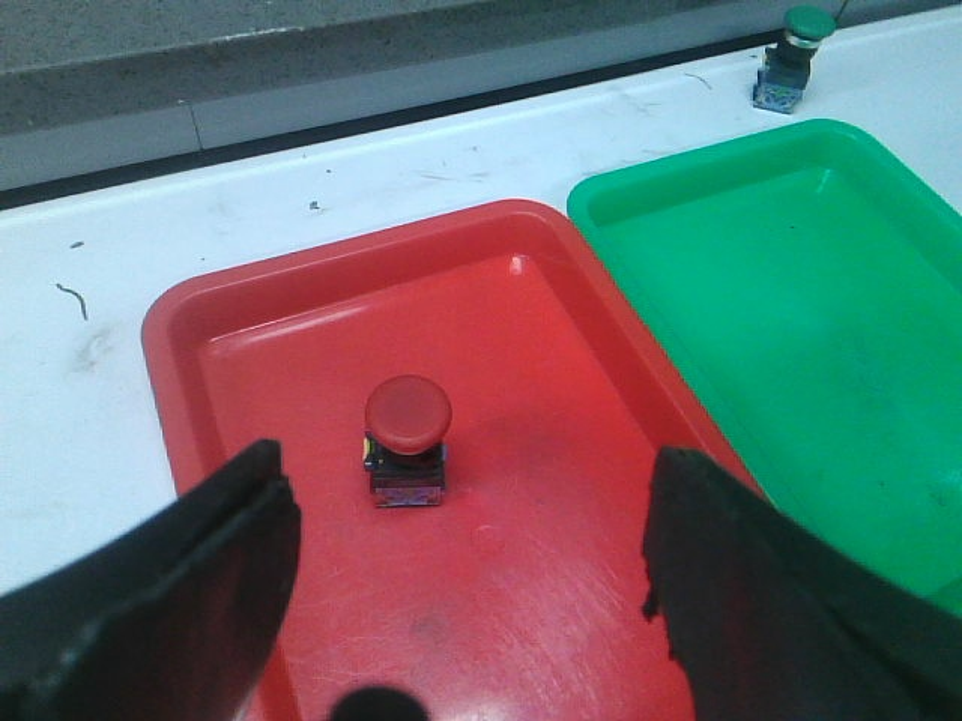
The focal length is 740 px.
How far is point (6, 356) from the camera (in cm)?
41.1
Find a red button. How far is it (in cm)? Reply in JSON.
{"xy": [409, 409], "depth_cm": 32.5}
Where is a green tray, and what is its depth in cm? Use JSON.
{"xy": [786, 259], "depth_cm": 51.0}
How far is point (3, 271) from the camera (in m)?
0.446
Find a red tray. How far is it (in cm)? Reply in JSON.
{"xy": [489, 604], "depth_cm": 35.1}
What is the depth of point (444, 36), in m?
0.514
